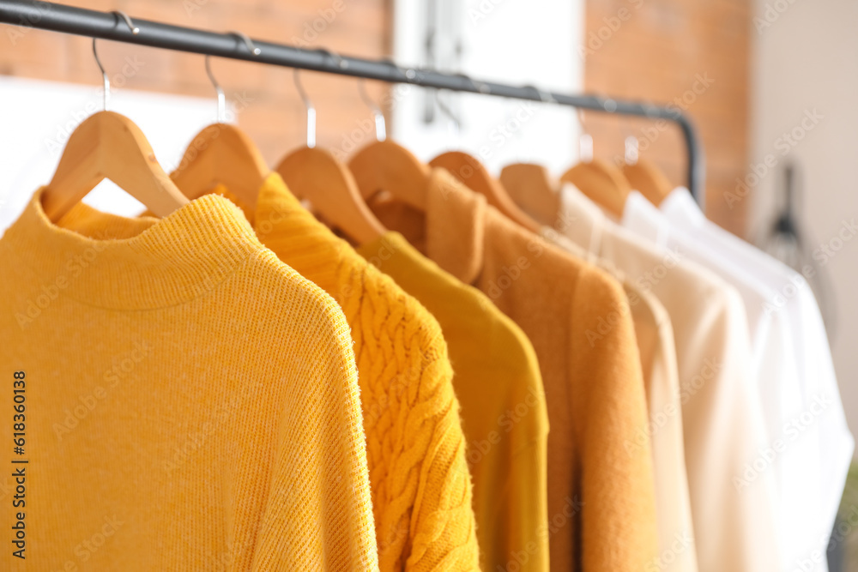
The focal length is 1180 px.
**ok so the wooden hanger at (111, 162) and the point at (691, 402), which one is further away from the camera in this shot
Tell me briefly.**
the point at (691, 402)

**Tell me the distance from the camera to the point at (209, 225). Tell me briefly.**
Approximately 0.998 meters.

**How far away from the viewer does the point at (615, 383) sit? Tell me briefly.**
The camera is 1.188 meters from the point at (615, 383).

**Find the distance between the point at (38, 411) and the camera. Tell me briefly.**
I'd say 1.107 meters.

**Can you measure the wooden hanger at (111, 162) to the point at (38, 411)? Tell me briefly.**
approx 0.243 meters

